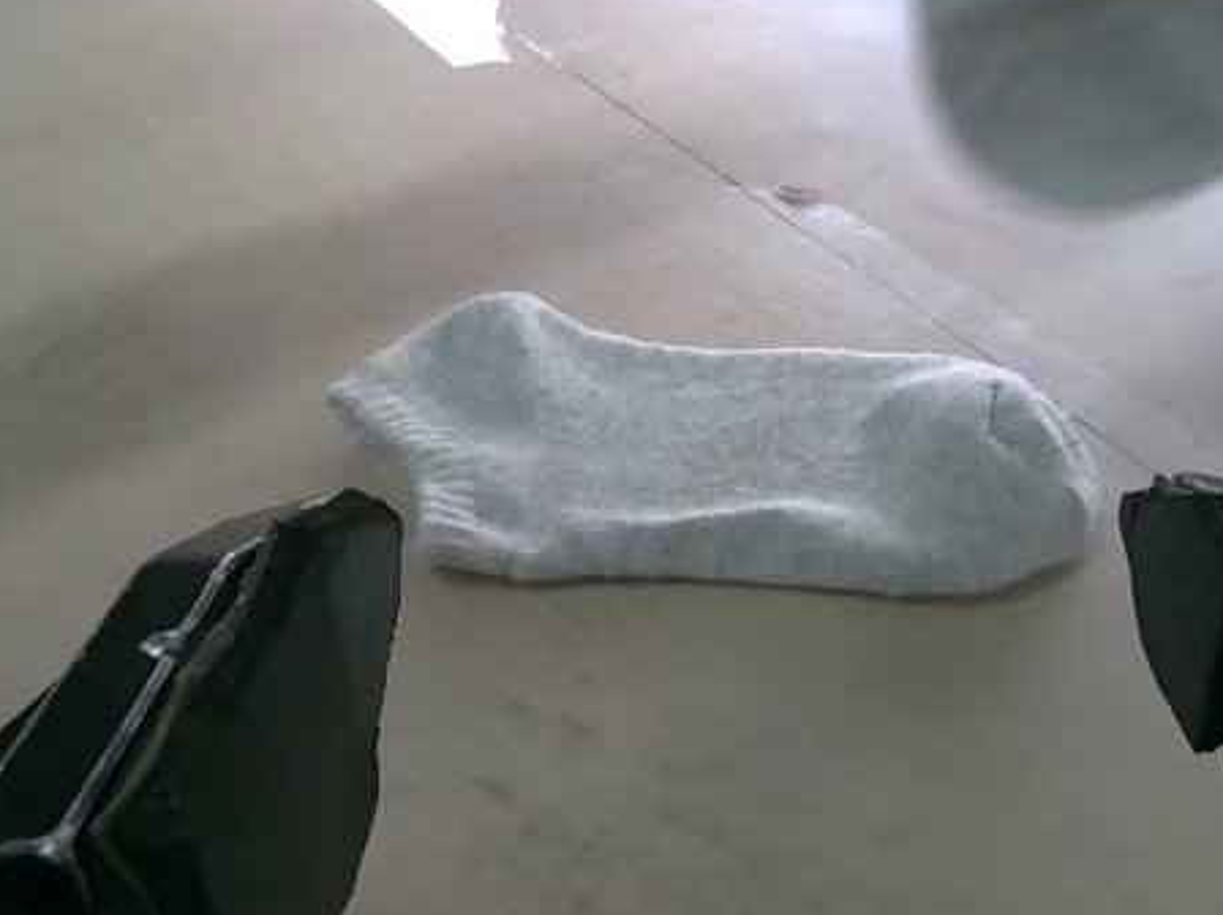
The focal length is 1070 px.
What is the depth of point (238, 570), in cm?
7.5
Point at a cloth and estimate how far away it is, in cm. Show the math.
Position in the image: (565, 447)
Endpoints: (336, 409), (1090, 521)
Size in pixels = sqrt((1090 - 336)^2 + (521 - 409)^2) = 762 px
True size ≈ 17.6 cm
Distance from the camera = focal length * true size / size in pixels = 1070 * 17.6 / 762 = 24.7 cm
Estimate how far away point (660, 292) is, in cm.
30.3
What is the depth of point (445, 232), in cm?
33.0
